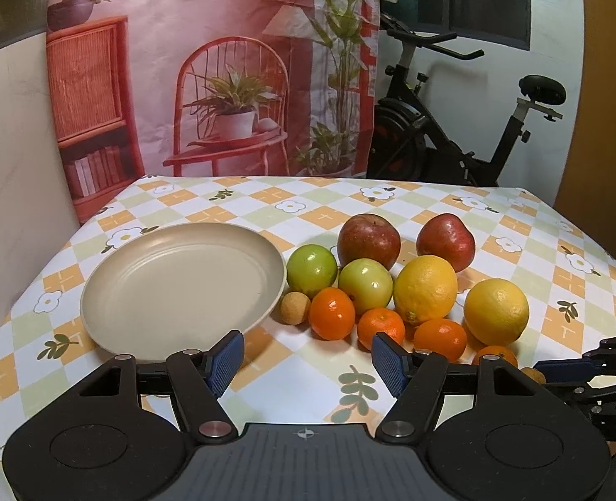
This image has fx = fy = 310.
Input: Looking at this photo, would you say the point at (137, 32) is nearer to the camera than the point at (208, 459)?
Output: No.
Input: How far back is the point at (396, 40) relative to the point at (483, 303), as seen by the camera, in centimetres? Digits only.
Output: 99.0
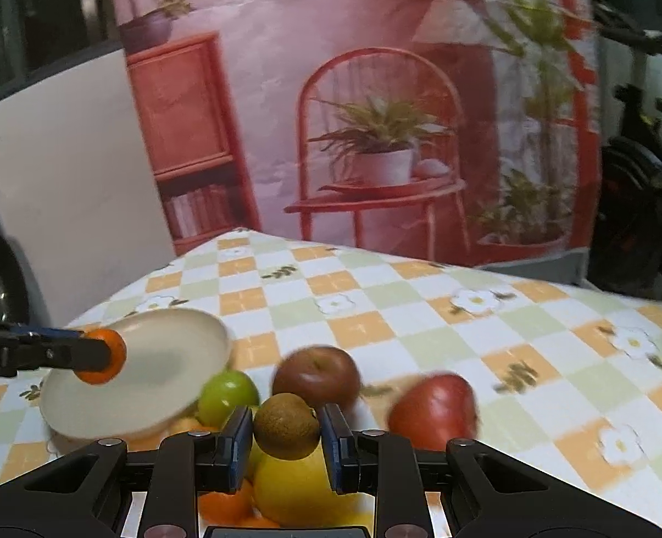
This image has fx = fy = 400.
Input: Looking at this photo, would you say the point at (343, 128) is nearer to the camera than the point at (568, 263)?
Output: Yes.
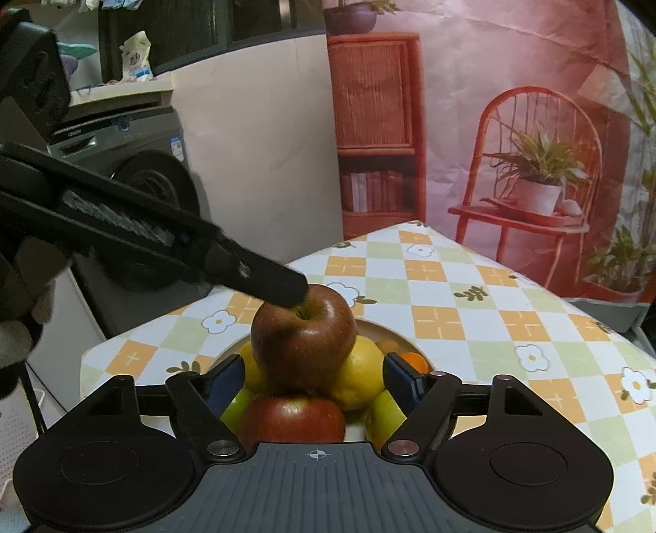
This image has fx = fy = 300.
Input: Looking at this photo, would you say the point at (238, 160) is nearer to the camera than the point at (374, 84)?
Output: No.
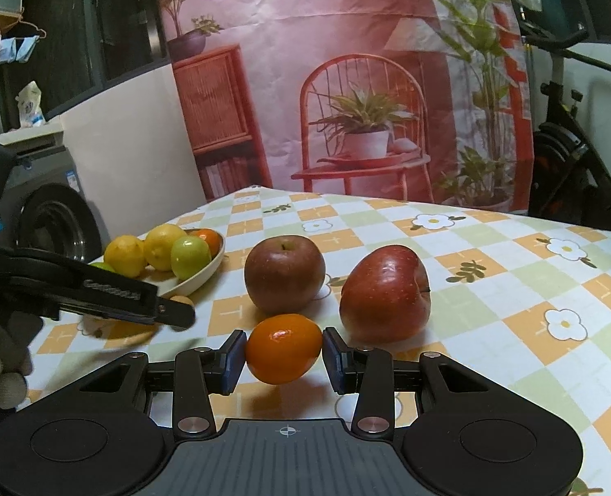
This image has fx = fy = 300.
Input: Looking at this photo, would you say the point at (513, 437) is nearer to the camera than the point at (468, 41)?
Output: Yes.
